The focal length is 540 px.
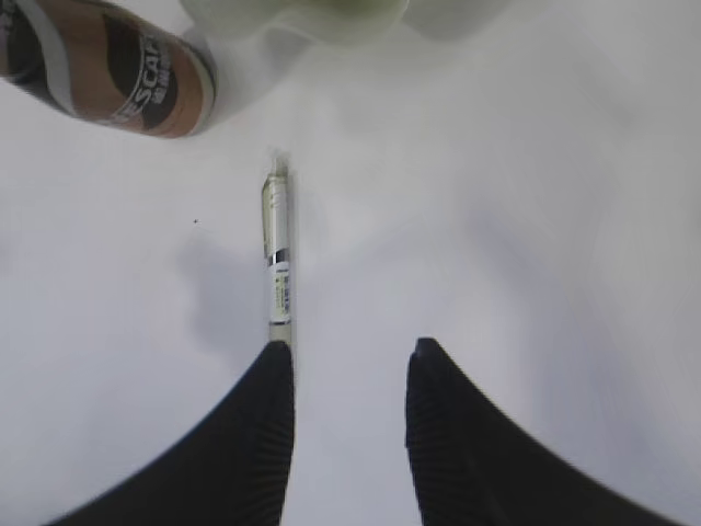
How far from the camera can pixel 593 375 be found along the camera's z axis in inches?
10.14

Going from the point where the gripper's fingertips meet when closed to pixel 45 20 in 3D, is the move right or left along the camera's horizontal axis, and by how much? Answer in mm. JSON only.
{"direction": "left", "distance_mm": 119}

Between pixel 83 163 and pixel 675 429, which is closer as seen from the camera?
pixel 675 429

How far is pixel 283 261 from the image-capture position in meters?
0.299

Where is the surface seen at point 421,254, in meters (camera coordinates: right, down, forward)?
(0.036, 0.007, 0.281)

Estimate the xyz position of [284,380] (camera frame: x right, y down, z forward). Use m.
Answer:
(-0.013, 0.026, 0.101)

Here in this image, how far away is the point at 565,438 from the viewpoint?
0.262 metres

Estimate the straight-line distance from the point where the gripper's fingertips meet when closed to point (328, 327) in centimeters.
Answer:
17.9

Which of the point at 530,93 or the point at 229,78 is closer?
the point at 530,93

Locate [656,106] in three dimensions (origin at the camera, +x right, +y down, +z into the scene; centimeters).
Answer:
(13.8, -6.2, 24.6)

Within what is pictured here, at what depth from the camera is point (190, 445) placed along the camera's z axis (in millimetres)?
78

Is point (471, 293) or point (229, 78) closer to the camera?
point (471, 293)

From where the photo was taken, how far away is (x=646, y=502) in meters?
0.252

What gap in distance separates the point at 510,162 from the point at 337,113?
0.314 feet

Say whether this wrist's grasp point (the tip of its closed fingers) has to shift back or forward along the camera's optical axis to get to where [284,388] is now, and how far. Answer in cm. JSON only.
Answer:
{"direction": "back", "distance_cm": 1.9}

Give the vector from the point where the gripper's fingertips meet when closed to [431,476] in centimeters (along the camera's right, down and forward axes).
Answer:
(1.5, 1.6, -2.5)

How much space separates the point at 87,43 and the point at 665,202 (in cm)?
26.3

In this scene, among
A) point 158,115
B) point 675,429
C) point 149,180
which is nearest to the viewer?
point 675,429

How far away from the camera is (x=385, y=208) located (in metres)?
0.286

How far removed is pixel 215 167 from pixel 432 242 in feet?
0.447

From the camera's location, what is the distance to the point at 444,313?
0.278 metres

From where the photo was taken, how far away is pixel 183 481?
0.226 feet

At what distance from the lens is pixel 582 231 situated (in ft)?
0.843

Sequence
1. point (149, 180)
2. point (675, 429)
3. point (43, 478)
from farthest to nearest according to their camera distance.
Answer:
point (43, 478) > point (149, 180) > point (675, 429)

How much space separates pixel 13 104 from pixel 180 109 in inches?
6.40

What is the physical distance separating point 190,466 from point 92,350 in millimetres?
319

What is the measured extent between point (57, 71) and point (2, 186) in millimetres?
195
